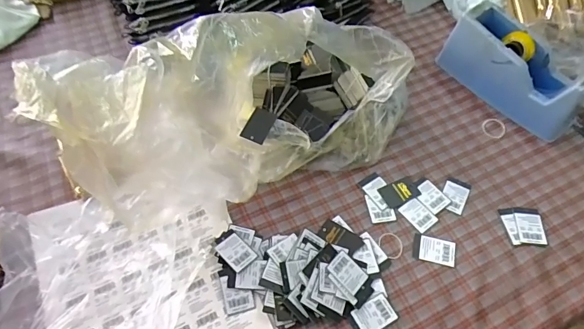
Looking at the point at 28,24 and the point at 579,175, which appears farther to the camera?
the point at 28,24

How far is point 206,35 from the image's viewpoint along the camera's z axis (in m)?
0.466

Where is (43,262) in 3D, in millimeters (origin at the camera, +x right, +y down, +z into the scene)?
(-267, 105, 445)

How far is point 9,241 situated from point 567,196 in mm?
644

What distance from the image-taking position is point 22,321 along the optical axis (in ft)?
1.400

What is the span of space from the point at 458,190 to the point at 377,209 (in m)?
0.112

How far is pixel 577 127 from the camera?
23.39 inches

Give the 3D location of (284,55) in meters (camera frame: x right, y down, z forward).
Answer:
(-0.009, -0.129, 0.493)

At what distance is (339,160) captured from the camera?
547 millimetres

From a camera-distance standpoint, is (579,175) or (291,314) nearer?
(291,314)

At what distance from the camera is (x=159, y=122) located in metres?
0.412

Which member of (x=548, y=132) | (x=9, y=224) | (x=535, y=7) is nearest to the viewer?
(x=9, y=224)

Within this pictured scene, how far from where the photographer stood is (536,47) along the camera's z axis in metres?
0.571

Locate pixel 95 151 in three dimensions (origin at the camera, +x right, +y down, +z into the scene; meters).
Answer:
(-0.172, -0.011, 0.362)

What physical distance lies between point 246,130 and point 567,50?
1.686 feet

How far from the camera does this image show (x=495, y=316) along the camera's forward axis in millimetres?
448

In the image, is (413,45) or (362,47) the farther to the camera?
(413,45)

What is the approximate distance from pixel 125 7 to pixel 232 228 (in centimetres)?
40.4

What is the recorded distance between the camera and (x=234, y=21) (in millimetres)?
498

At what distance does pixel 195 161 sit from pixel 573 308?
0.437 m

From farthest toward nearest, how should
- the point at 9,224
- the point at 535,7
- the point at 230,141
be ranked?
the point at 535,7, the point at 230,141, the point at 9,224

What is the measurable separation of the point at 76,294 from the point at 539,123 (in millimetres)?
621

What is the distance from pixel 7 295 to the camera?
1.350 ft
